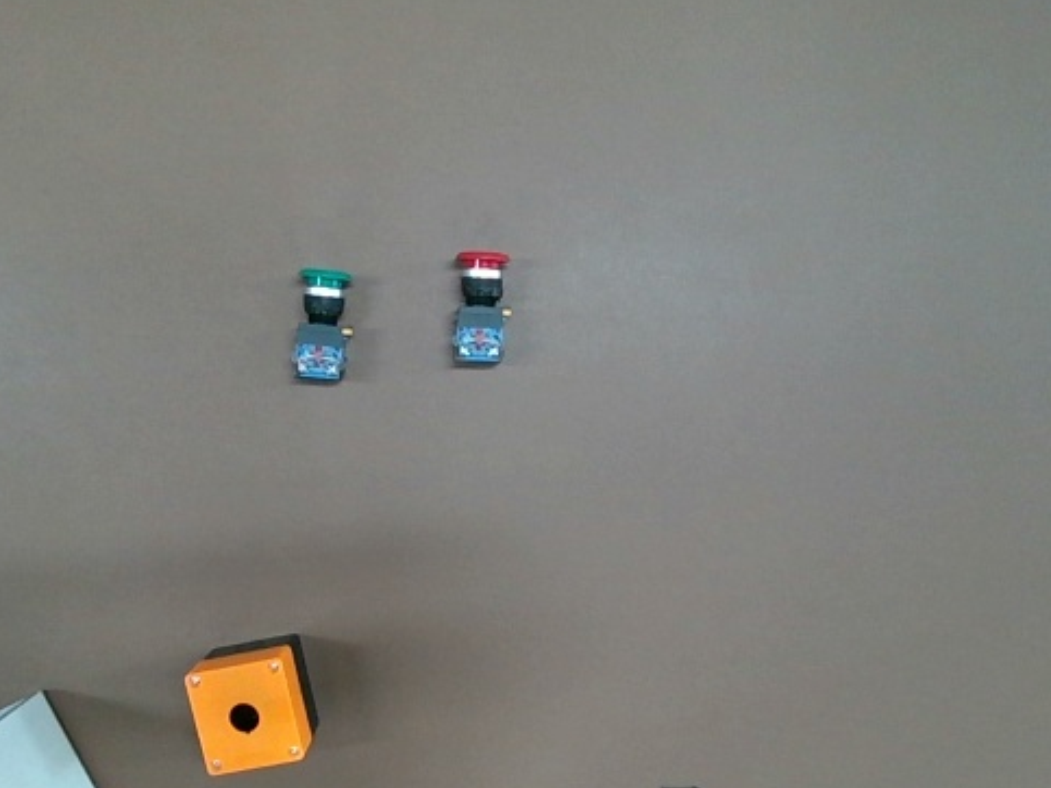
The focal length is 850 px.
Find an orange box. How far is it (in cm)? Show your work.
Location: (249, 691)
Edge pixels: (238, 646), (266, 764)
Size in pixels = sqrt((266 - 238)^2 + (764 - 646)^2) = 121 px
Physical size ≈ 9.0 cm
Depth = focal length * physical size / size in pixels = 850 * 9.0 / 121 = 63.2 cm
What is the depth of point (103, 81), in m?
0.60
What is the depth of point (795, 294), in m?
0.62
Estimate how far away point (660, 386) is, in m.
0.63
